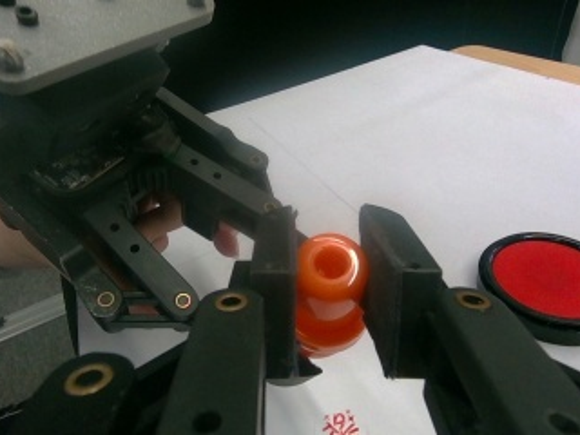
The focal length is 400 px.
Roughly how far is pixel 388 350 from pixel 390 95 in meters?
0.420

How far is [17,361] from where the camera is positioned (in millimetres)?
1104

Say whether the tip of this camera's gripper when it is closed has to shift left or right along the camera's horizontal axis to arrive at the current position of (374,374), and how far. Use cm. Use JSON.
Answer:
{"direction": "right", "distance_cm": 3.1}

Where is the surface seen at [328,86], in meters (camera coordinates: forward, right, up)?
(0.490, 0.049, 0.164)

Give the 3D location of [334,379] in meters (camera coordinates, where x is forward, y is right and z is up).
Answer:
(0.191, 0.022, -0.079)

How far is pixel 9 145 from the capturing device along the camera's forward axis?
0.124m

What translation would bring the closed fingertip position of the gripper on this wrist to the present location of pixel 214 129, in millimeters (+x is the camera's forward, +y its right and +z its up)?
(42, -39, 41)

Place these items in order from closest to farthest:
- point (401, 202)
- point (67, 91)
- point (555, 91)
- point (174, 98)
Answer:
point (67, 91) < point (174, 98) < point (401, 202) < point (555, 91)

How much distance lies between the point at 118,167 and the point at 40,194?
0.025 metres

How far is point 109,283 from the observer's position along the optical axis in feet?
0.391

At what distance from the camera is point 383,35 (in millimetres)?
759

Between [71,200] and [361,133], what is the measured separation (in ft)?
0.999

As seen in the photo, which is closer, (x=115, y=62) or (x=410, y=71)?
(x=115, y=62)

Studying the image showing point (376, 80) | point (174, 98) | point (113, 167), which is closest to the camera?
point (113, 167)

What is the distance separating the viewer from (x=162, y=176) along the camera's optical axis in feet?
0.490

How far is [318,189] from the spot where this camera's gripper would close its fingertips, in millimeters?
211

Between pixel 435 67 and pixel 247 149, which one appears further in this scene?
pixel 435 67

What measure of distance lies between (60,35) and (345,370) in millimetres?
176

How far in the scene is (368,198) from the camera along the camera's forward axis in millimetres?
302

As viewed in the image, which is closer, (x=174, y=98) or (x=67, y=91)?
(x=67, y=91)

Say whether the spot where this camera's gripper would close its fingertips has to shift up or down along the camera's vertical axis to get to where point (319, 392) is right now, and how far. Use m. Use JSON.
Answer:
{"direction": "down", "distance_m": 0.077}

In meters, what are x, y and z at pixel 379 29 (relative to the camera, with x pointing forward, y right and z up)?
(0.750, 0.172, 0.360)

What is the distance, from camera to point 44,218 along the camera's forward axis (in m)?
0.121

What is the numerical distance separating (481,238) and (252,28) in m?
0.486

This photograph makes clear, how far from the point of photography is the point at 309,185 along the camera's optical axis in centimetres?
32.8

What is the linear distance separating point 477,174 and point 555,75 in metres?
0.264

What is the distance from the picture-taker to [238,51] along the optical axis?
58.2 centimetres
